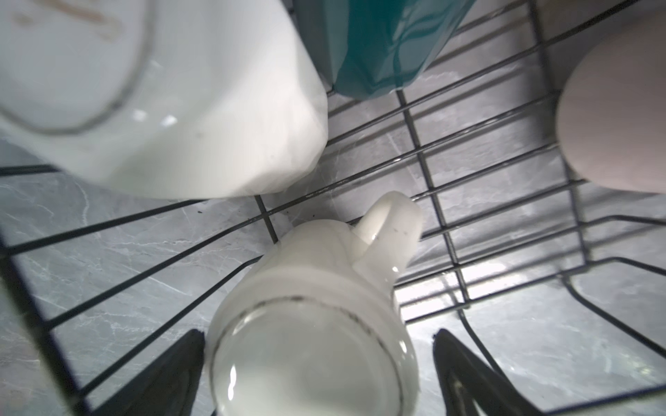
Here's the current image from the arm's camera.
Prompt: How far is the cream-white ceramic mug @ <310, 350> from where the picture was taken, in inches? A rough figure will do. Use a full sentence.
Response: The estimated depth of the cream-white ceramic mug @ <310, 350> from the camera is 3 inches.

